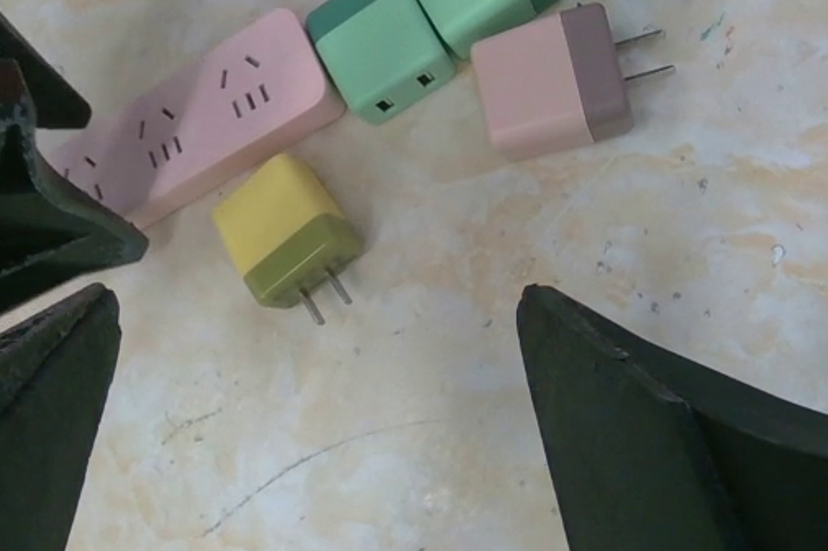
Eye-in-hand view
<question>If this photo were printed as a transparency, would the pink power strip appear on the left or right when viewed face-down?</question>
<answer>right</answer>
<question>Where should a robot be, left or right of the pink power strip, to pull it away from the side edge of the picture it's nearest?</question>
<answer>right</answer>
